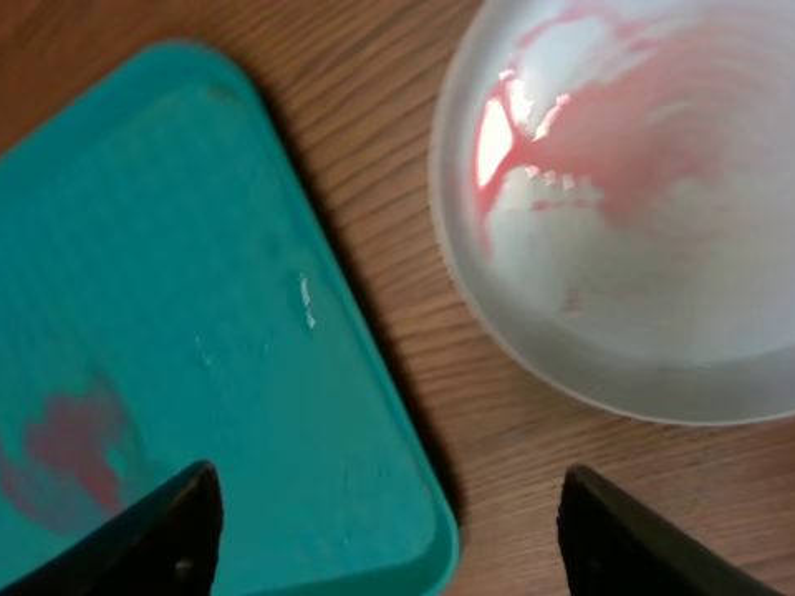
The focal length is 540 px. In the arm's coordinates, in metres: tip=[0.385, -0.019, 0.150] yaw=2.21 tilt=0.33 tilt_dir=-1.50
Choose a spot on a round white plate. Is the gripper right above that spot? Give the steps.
Round white plate: pixel (691, 315)
Where the gripper would land: (477, 308)
Error right in the picture ≈ 0.081 m
Error up in the picture ≈ -0.002 m
Picture right, in the arm's axes = (cos(yaw), sin(yaw)) = (cos(2.21), sin(2.21)) = (-0.597, 0.803)
Picture up, in the arm's axes = (-sin(yaw), cos(yaw)) = (-0.803, -0.597)
Move = error right × picture right + error up × picture up = 0.081 × (-0.597, 0.803) + (-0.002) × (-0.803, -0.597) = (-0.047, 0.066) m
New position = tip + move = (0.385, -0.019) + (-0.047, 0.066) = (0.338, 0.047) m
Length of the move = √((-0.047)² + 0.066²) = 0.081 m
Lined up (within 0.02 m)? 0.081 ≥ 0.02, so no
